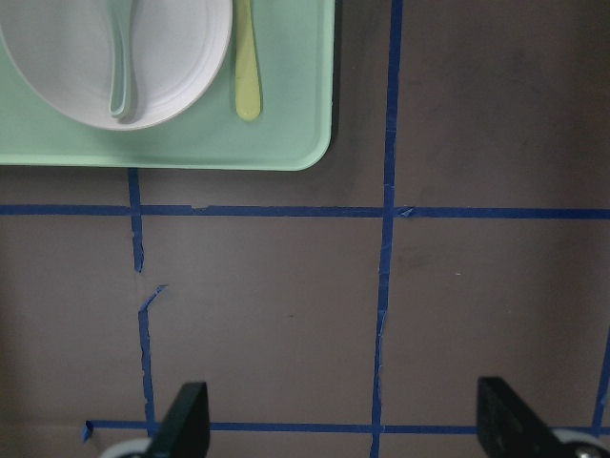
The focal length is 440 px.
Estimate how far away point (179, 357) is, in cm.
46.4
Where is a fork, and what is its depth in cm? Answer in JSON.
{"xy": [246, 57], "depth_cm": 39.1}
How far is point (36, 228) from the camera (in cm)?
43.2
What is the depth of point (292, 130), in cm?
40.8
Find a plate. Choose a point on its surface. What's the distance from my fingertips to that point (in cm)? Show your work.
Where the fingertips would meet: pixel (339, 389), depth ≈ 16.0 cm
Plate: pixel (180, 57), depth ≈ 39.0 cm
Ahead = object depth - fingertip depth = 39.0 - 16.0 = 23.0 cm
Right of the fingertips ≈ -12.3 cm
Down from the fingertips ≈ -21.0 cm
Total distance = √(ahead² + right² + down²) = √(23.0² + (-12.3)² + (-21.0)²) = 33.5 cm
